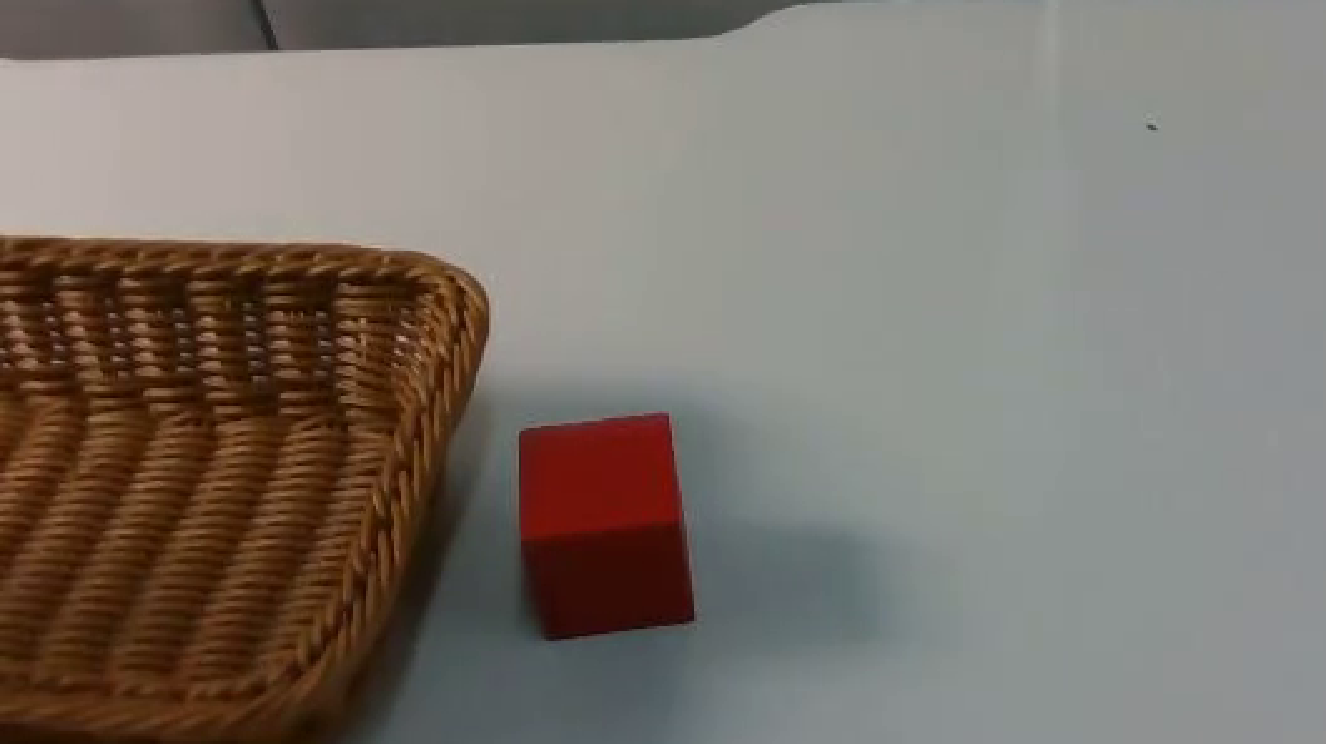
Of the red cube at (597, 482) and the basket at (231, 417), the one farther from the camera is the basket.
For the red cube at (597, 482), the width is 1.9 in.
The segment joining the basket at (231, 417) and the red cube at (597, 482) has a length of 6.6 in.
